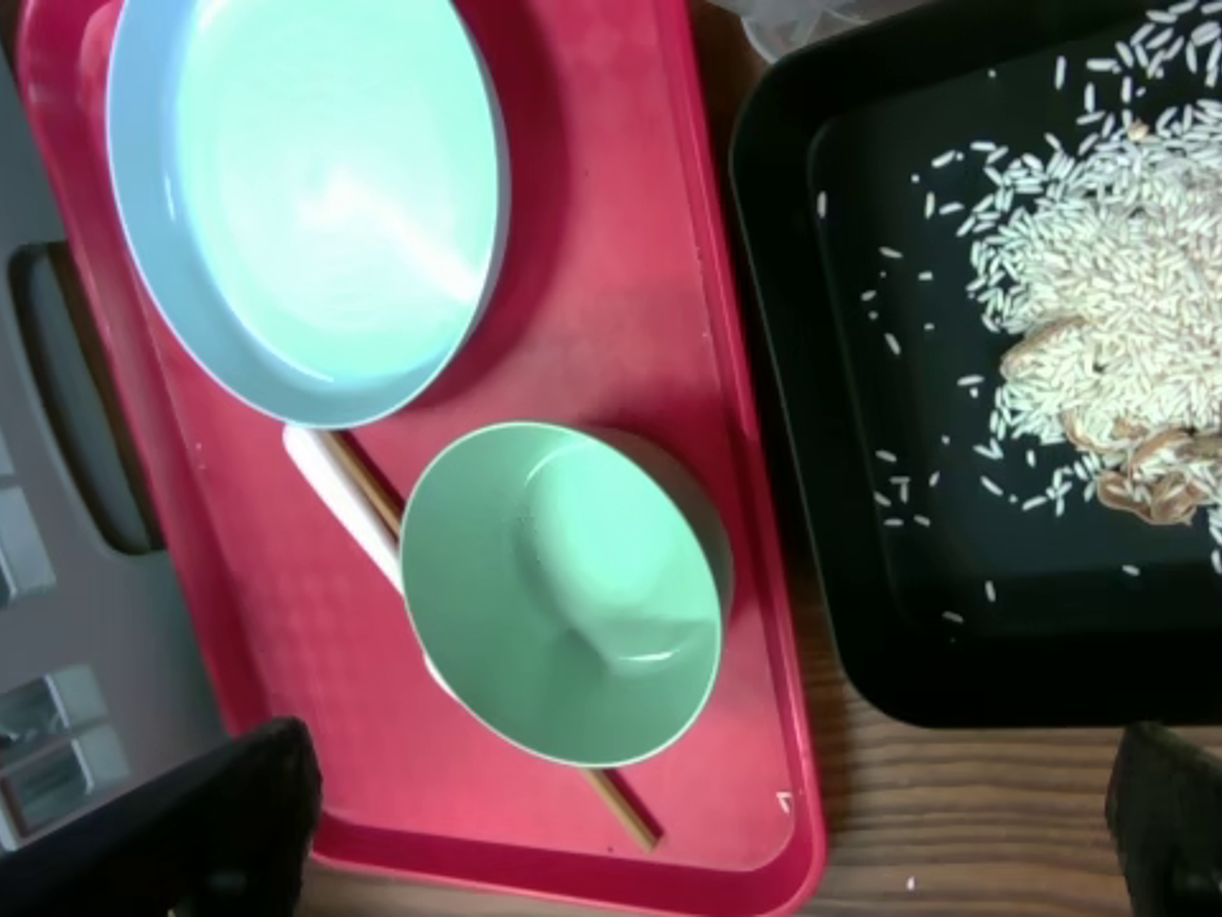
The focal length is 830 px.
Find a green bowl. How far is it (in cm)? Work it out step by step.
Pixel: (563, 551)
Edge pixels: (403, 573), (724, 617)
Apparent size = √((724 - 403)² + (617 - 573)²) = 324 px
Physical size ≈ 11.2 cm
Distance = focal length · physical size / apparent size = 830 · 11.2 / 324 = 28.7 cm
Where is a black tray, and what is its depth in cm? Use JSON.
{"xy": [1174, 645], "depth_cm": 23.8}
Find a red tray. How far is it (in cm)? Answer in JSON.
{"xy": [604, 347], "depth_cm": 28.8}
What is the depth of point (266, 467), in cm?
36.6
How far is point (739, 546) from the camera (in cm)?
28.5
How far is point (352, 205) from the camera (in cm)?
31.0
